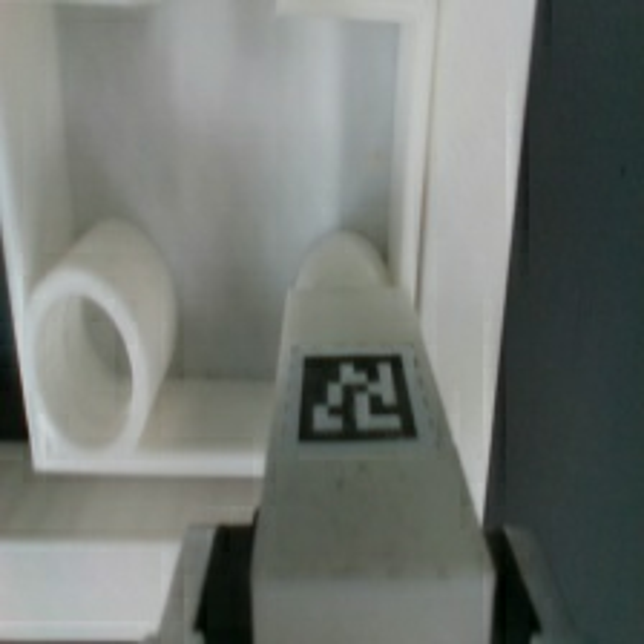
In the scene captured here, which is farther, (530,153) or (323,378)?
(530,153)

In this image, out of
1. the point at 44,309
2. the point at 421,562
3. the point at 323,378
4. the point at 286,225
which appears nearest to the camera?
the point at 421,562

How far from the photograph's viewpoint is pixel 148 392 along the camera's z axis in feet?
0.404

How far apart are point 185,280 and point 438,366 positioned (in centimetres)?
7.8

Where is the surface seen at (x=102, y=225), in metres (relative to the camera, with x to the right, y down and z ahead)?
(-0.067, -0.015, 0.136)

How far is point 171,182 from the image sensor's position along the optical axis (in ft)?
0.443

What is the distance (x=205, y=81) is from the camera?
0.129 m

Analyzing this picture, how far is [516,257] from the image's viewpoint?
143 mm

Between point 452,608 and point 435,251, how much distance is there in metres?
0.061

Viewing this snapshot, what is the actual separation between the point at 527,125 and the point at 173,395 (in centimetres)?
11.7

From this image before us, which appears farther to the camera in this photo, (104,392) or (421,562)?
(104,392)

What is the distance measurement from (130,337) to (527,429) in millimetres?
127

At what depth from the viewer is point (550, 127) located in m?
0.135

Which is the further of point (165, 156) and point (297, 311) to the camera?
point (165, 156)

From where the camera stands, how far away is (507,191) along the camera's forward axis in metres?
0.109

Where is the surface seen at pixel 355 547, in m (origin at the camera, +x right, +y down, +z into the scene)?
(0.004, 0.018, 0.063)

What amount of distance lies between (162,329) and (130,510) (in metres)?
0.032

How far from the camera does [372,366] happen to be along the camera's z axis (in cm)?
8.6

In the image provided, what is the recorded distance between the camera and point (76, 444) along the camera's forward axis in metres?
0.126

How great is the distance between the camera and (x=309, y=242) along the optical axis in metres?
0.140

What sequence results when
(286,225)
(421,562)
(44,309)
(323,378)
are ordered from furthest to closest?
(286,225) > (44,309) > (323,378) > (421,562)

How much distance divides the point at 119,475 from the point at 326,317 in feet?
0.275

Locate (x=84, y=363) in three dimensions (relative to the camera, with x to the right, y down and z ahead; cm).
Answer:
(-7.4, 0.8, 13.9)
